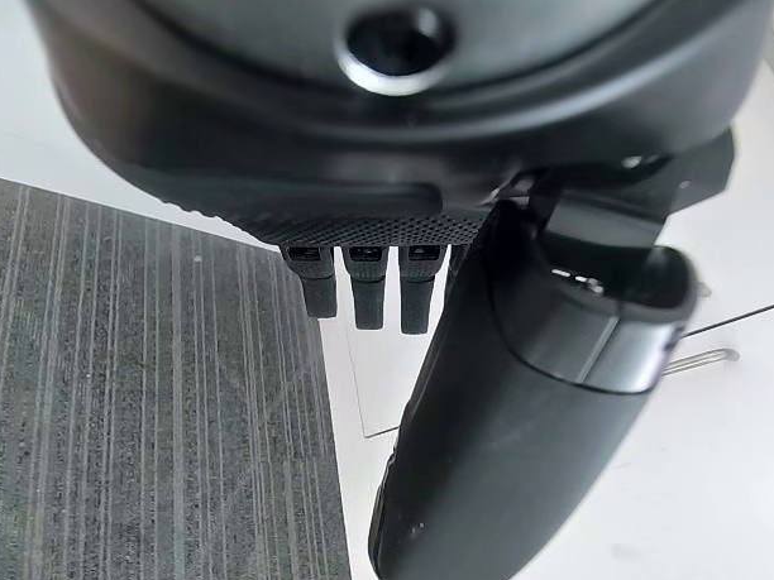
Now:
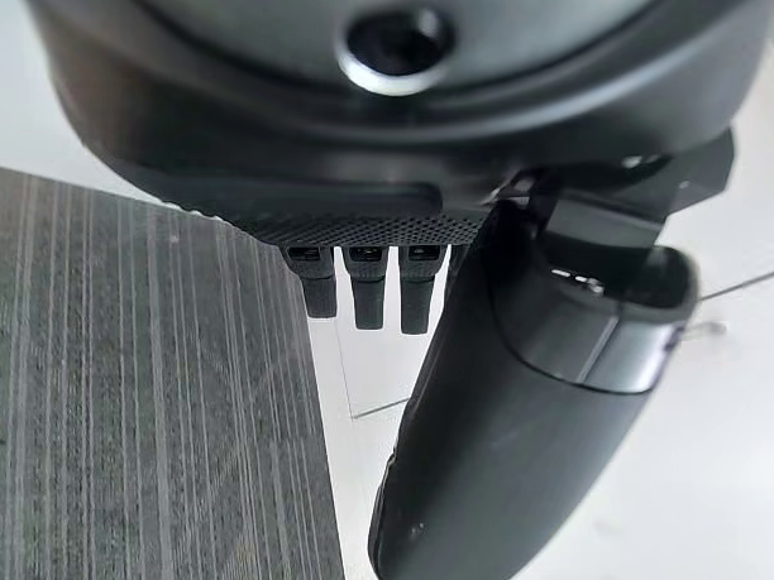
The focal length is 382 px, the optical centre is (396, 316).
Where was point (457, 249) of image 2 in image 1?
on the gripper
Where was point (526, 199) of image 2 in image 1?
on the gripper
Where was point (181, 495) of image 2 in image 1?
[196, 512]
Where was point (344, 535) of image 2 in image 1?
[355, 558]
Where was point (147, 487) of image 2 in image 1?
[163, 502]
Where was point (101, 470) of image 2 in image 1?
[120, 484]
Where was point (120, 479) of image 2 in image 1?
[138, 494]
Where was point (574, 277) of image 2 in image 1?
on the gripper
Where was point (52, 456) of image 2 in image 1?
[73, 469]
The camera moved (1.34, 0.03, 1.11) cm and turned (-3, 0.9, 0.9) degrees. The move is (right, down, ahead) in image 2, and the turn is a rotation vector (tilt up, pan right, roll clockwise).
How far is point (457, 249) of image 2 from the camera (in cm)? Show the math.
Match in image 1: it moves with the camera, so can't triangulate
Depth ≈ 10.3 cm
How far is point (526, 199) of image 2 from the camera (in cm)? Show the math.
Match in image 1: it moves with the camera, so can't triangulate
Depth ≈ 6.0 cm
